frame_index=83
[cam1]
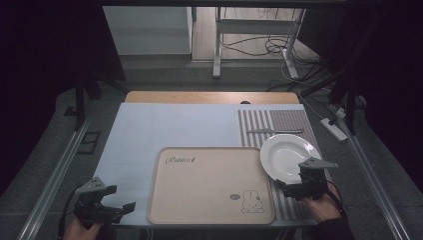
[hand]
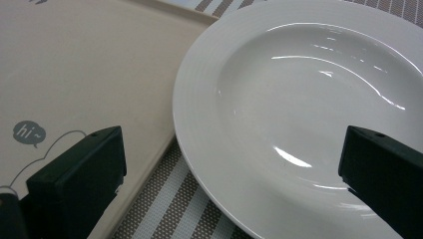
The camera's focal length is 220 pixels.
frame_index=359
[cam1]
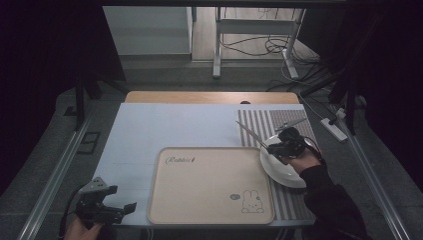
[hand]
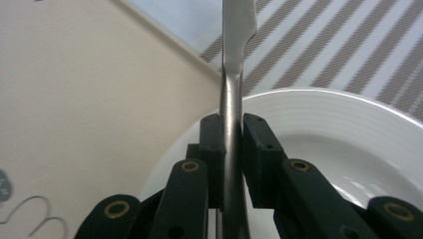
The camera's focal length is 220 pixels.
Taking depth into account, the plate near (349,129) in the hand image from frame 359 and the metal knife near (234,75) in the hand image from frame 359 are 84 mm apart.
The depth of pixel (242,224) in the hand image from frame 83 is 111 mm.
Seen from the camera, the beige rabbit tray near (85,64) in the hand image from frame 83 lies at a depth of 211 mm.
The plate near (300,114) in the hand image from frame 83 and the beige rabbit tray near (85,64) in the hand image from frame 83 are 204 mm apart.
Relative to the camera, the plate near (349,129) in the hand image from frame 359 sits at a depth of 135 mm.
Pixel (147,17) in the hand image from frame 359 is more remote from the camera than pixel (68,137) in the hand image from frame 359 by 33 mm.
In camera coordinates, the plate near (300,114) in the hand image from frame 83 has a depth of 172 mm.
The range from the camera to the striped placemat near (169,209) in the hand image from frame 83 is 146 mm.
